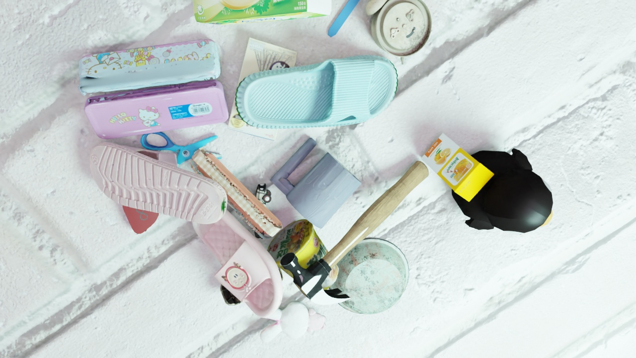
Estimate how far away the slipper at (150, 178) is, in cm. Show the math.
Opposite edges: (90, 167), (227, 200)
Real size across the view ≈ 22.7 cm
Size in the image = √((227 − 90)² + (200 − 167)²) = 141 px
Focal length ≈ 460 px
Depth = focal length × real size ÷ size in the image = 460 × 22.7 ÷ 141 = 74.1 cm
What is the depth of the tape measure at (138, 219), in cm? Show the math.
Opposite edges: (122, 207), (158, 215)
Real size across the view ≈ 6.3 cm
Size in the image = √((158 − 122)² + (215 − 207)²) = 37 px
Depth = focal length × real size ÷ size in the image = 460 × 6.3 ÷ 37 = 78.3 cm
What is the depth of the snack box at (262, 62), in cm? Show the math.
Opposite edges: (273, 44), (249, 134)
Real size across the view ≈ 15.3 cm
Size in the image = √((273 − 249)² + (134 − 44)²) = 93 px
Depth = focal length × real size ÷ size in the image = 460 × 15.3 ÷ 93 = 75.7 cm
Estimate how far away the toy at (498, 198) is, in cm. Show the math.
Opposite edges: (452, 194), (552, 194)
Real size across the view ≈ 16.6 cm
Size in the image = 552 − 452 = 100 px
Depth = focal length × real size ÷ size in the image = 460 × 16.6 ÷ 100 = 76.4 cm
